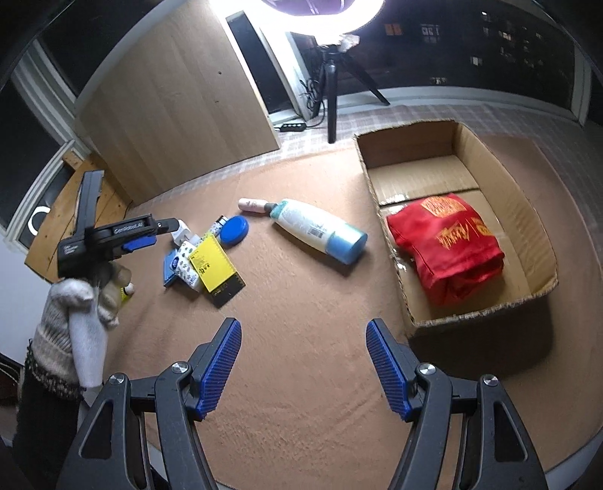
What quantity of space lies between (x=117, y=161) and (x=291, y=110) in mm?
531

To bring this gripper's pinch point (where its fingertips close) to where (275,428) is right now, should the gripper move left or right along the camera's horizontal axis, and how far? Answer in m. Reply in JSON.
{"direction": "left", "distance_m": 0.029}

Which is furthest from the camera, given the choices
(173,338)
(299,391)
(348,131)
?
(348,131)

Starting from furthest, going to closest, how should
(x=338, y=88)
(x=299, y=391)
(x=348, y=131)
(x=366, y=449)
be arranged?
(x=338, y=88)
(x=348, y=131)
(x=299, y=391)
(x=366, y=449)

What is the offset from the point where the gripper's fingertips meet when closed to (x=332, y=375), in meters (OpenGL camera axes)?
(0.028, -0.075, -0.077)

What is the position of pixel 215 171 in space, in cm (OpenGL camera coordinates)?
(-20.6, 21.4, -49.6)

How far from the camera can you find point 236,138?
42.8 centimetres

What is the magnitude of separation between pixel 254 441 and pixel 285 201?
1.001 feet

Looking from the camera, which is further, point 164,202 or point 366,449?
point 164,202

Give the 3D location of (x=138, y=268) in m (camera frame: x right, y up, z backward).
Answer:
(-0.367, -0.017, -0.427)

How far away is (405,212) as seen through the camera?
224 millimetres

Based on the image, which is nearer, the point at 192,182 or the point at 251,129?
the point at 251,129

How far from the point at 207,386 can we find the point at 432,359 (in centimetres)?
19.6

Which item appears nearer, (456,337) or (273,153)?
(456,337)

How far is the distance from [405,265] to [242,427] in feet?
0.83

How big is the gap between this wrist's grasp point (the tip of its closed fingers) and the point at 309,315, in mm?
120

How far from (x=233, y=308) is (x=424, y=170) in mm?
322

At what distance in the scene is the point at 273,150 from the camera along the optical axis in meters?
0.44

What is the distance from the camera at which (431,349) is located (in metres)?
0.18

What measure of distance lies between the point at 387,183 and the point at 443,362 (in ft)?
0.76

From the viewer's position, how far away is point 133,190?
568 millimetres

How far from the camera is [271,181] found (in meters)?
0.39

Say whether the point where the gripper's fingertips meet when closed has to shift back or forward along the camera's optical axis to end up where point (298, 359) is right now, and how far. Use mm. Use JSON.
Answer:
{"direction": "forward", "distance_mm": 97}

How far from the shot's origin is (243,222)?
1.117ft

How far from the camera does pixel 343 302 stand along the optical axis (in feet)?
0.79

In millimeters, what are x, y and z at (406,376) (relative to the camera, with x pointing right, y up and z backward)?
(36, -40, -67)

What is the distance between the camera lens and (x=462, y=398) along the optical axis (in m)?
0.06
